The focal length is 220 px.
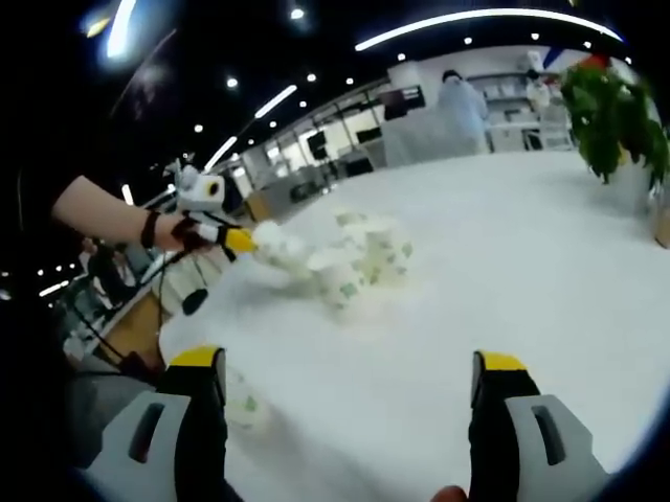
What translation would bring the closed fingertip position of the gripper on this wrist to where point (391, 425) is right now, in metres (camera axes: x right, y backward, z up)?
(0.024, -0.010, -0.081)

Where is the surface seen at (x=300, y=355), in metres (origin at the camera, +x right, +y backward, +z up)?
(-0.054, -0.243, -0.119)

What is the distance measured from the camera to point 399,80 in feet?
12.170

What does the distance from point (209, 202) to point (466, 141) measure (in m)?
1.052

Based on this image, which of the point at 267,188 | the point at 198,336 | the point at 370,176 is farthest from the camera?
the point at 267,188

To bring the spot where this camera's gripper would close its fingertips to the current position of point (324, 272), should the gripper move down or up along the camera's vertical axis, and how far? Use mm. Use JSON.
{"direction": "up", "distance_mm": 37}

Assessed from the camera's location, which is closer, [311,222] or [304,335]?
[304,335]

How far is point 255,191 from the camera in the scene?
471.2cm

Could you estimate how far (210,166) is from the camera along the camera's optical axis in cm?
480.1

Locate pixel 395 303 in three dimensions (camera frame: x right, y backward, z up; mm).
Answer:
(60, -264, -60)

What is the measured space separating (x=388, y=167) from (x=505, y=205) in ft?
2.734

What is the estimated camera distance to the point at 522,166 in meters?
0.518

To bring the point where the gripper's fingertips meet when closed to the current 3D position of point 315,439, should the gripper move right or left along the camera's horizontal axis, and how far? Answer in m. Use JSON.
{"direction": "left", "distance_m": 0.038}

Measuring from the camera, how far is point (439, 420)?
0.125m

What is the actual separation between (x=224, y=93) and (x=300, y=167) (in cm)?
258.3

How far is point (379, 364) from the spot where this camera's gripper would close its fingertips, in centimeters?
8.9

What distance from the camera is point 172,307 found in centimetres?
150.4

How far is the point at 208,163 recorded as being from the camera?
187.53 inches

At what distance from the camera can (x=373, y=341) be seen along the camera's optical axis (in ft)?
0.742

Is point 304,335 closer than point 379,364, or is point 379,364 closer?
point 379,364

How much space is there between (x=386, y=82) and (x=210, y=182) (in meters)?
5.564

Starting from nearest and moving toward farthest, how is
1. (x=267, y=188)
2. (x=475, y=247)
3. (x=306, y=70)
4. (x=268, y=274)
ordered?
(x=475, y=247) < (x=268, y=274) < (x=306, y=70) < (x=267, y=188)

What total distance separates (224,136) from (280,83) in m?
1.985

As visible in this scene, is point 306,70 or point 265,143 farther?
point 265,143

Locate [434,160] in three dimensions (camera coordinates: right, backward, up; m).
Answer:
(0.431, -0.954, 0.461)

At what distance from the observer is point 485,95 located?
9.533ft

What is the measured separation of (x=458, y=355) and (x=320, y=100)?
5.903 meters
